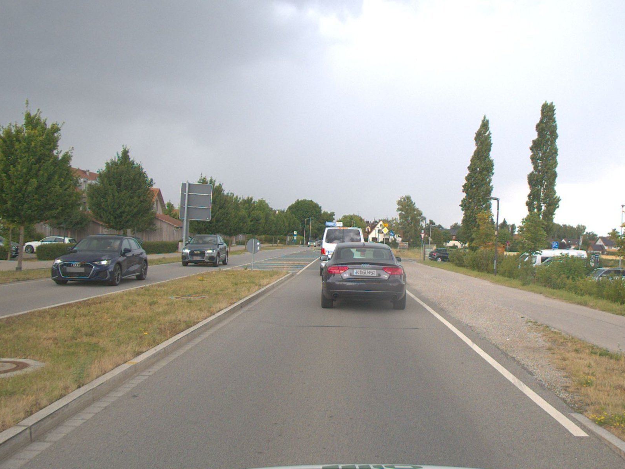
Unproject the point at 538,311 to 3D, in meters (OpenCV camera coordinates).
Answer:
(5.65, 1.82, 15.52)

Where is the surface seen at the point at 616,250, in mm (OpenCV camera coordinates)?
(13216, 652, 26875)

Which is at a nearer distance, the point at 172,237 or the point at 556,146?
the point at 556,146

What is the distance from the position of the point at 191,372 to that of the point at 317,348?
2.18m

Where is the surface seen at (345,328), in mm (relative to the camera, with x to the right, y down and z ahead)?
(547, 1500, 10546)

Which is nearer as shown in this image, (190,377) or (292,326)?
(190,377)

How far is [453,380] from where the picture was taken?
6.80 m

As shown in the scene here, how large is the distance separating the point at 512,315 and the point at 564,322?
1.28 metres

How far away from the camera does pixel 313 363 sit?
25.0ft

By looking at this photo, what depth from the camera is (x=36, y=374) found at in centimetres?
655

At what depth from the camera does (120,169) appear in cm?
4036

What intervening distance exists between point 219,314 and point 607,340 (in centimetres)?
686

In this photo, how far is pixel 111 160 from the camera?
41215 mm

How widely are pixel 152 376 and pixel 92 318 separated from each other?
4.41 meters

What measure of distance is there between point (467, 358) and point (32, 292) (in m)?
12.3

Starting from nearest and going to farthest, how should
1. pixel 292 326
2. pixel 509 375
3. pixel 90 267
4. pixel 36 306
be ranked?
pixel 509 375, pixel 292 326, pixel 36 306, pixel 90 267

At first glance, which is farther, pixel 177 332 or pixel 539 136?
pixel 539 136

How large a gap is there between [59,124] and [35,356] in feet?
78.8

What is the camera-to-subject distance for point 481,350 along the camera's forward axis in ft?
28.6

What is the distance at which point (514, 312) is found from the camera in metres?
14.9

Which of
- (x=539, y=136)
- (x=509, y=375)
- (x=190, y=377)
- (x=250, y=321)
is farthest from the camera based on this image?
(x=539, y=136)

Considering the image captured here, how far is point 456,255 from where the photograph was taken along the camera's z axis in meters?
54.5

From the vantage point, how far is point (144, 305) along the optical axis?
12.8 metres
